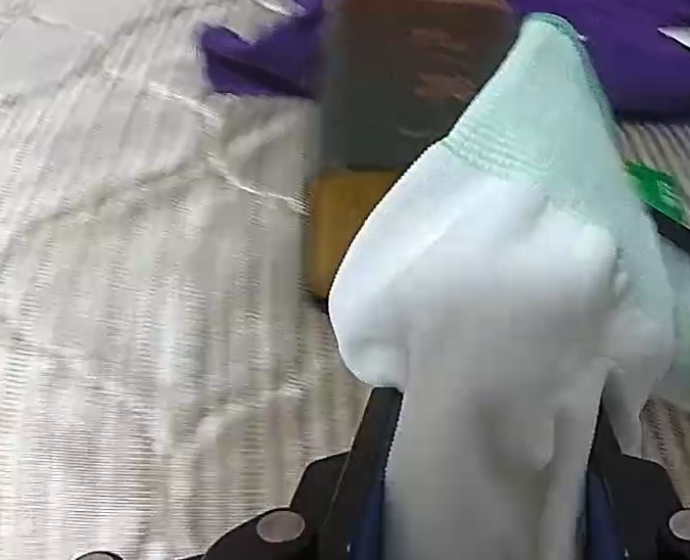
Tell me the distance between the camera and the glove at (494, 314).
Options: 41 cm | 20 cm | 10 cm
10 cm
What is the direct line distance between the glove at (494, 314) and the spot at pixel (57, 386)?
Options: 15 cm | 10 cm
15 cm
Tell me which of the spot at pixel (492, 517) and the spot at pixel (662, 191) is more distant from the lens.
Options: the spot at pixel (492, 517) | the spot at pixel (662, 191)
the spot at pixel (662, 191)
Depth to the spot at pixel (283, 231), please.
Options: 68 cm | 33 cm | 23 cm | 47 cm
23 cm
